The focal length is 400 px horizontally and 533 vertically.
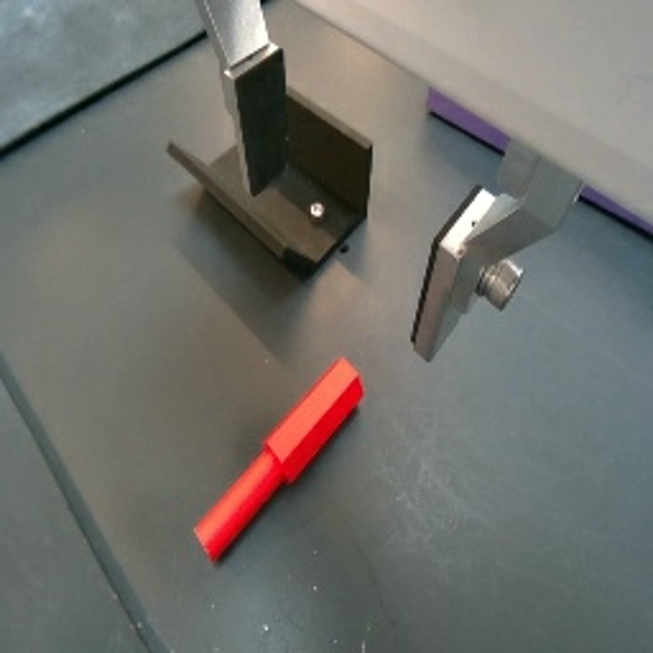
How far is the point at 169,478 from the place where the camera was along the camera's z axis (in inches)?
8.37

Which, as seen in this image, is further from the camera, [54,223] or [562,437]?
[54,223]

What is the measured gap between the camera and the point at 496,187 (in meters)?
0.31

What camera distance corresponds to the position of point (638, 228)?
0.952 feet

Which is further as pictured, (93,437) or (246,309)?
(246,309)

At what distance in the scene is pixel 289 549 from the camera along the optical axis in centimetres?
19.5

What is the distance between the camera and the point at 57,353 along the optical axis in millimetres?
250

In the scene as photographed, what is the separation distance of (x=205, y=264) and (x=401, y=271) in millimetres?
138

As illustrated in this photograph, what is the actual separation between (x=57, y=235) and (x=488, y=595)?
0.33m

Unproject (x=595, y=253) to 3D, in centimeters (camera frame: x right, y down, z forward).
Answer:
(19.6, -3.9, 28.0)

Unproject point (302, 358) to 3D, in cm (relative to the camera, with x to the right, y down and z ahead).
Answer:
(-1.1, 1.5, 24.5)

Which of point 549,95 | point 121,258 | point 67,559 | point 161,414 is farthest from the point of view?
point 121,258

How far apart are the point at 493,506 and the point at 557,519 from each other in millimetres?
32

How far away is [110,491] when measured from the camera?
0.21 meters

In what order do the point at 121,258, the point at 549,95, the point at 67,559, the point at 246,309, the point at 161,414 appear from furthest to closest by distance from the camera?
the point at 121,258 > the point at 246,309 > the point at 161,414 > the point at 67,559 > the point at 549,95

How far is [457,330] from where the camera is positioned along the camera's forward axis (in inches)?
9.96

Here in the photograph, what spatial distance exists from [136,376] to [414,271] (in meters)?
0.19

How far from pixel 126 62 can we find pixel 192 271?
0.22 meters

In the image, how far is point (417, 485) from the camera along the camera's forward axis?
209 millimetres

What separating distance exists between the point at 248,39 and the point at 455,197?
208mm

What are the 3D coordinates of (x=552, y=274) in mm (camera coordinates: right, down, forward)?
(161, -27, 273)

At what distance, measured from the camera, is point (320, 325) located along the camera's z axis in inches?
10.09

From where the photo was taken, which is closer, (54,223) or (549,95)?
(549,95)
